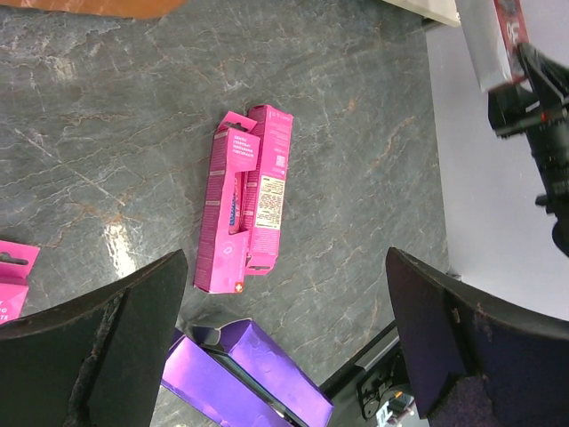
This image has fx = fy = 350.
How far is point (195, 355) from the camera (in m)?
0.297
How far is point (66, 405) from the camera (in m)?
0.070
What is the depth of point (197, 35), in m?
0.343
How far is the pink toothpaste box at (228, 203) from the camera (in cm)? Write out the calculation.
True span ≈ 17.8 cm
Edges: (217, 293), (240, 115)
Span in the image = √((240 − 217)² + (293 − 115)²) = 179 px
Depth = focal length × true span ÷ span in the image = 350 × 17.8 ÷ 179 = 34.8 cm
